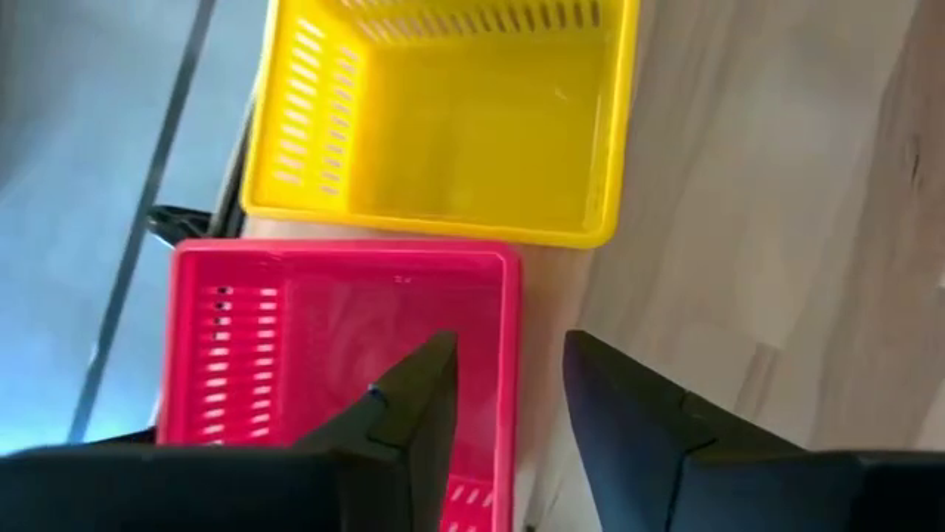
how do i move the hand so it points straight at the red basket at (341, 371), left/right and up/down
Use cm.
Go 8.6 cm left and 8.9 cm down.

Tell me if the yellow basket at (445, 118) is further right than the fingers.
No

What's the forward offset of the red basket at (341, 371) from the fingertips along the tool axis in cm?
About 13.6 cm, forward only.

